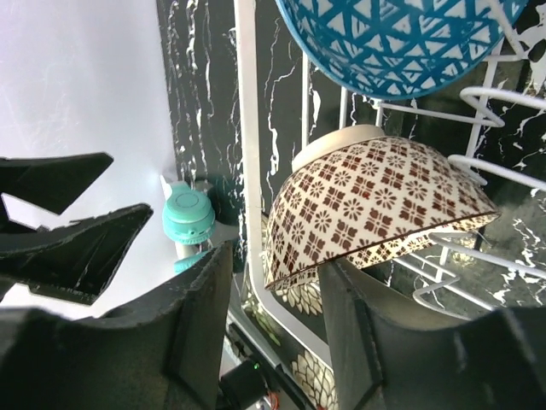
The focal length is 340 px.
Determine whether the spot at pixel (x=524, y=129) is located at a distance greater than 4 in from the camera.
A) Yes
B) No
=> A
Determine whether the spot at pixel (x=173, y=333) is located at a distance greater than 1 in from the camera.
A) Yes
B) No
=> A
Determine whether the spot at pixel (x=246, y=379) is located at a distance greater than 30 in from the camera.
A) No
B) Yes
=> A
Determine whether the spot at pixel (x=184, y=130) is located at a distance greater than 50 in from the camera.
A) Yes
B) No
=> B
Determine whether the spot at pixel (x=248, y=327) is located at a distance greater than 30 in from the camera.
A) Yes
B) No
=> B
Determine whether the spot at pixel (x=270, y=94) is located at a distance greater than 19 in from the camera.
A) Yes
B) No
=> B
